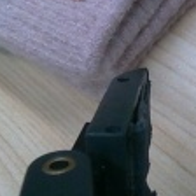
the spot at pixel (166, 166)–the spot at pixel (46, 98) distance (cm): 6
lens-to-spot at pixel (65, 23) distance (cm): 13
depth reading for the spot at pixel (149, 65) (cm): 16
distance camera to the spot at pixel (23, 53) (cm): 14
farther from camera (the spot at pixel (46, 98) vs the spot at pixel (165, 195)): spot at pixel (46, 98)
